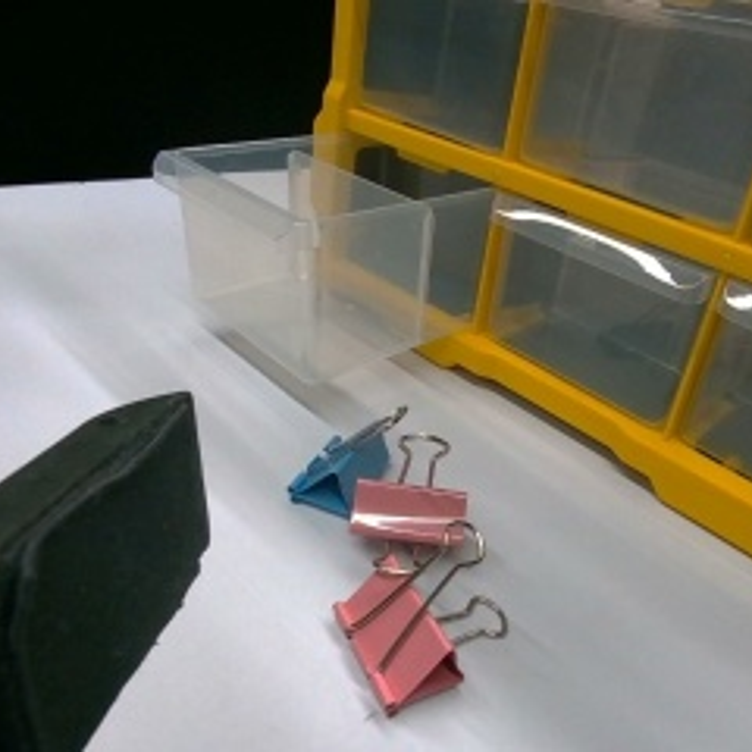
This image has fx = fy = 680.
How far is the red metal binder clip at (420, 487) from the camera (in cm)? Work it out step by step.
Actual size ≈ 4.0 cm
Edges: (357, 481), (466, 493)
Size in pixels = √((466 - 357)² + (493 - 481)²) = 110 px
Depth = focal length × actual size / size in pixels = 680 × 4.0 / 110 = 24.7 cm
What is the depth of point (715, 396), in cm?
29.4
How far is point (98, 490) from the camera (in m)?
0.07
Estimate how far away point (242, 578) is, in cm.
23.6
